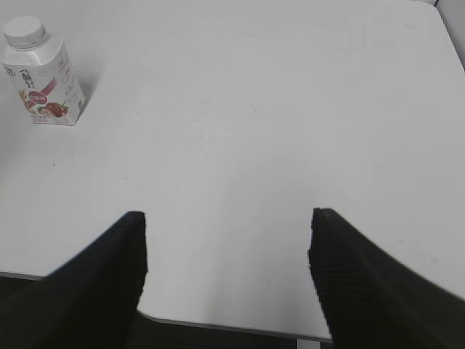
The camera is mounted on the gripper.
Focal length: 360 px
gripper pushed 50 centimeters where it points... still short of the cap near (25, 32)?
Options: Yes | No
No
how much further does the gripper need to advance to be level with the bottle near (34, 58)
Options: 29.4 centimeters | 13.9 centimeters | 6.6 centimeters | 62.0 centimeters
29.4 centimeters
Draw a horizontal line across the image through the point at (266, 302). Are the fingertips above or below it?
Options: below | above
above
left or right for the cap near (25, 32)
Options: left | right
left
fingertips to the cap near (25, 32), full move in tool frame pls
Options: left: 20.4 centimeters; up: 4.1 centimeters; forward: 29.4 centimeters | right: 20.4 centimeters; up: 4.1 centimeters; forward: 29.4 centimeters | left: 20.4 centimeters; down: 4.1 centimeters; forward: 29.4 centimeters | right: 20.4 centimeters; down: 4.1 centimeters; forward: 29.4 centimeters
left: 20.4 centimeters; up: 4.1 centimeters; forward: 29.4 centimeters
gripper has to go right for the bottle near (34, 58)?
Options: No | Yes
No
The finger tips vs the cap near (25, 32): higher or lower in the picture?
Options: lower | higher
lower
